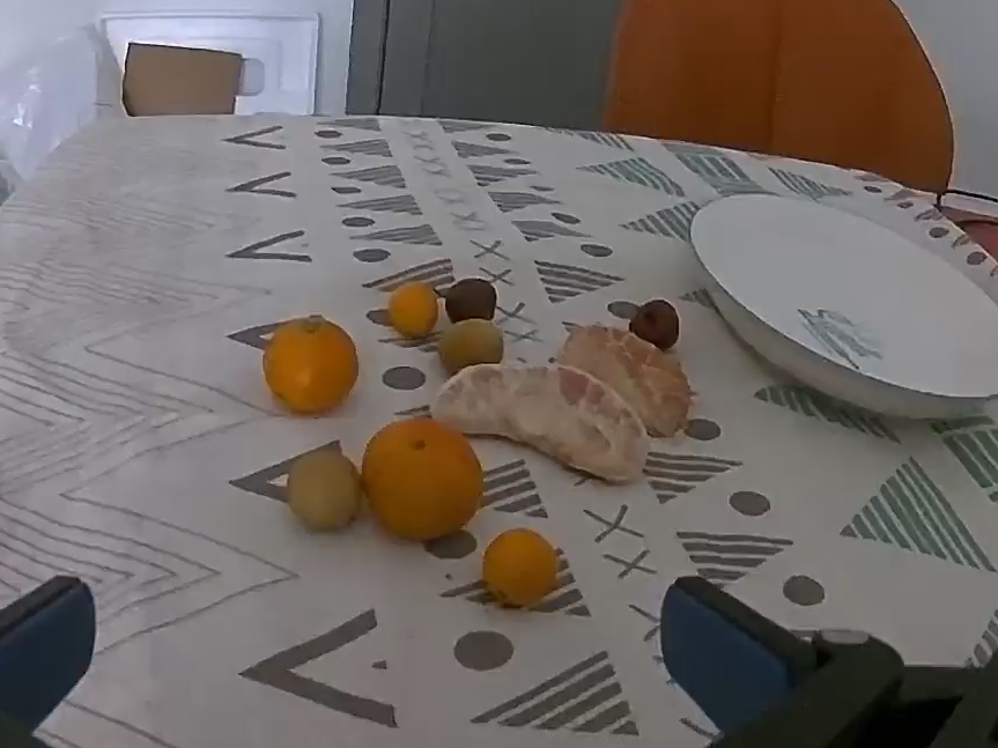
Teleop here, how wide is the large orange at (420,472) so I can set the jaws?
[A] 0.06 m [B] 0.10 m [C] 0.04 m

[C]

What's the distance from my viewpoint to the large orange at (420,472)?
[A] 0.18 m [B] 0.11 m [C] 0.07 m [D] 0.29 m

[D]

